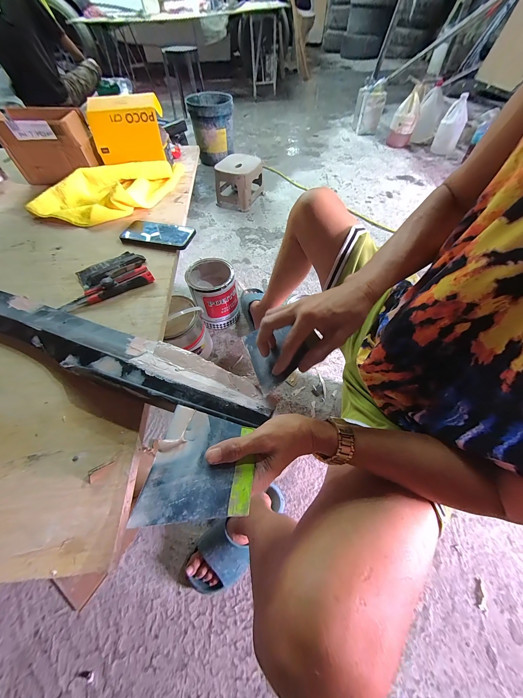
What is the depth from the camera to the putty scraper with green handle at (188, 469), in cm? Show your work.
Opposite edges: (134, 505), (250, 505)
Actual span across the line of sight ≈ 11.7 cm
Span in pixels = 250 - 134 = 116 px
Focal length ≈ 230 px
Distance = focal length · actual span / span in pixels = 230 · 11.7 / 116 = 23.2 cm
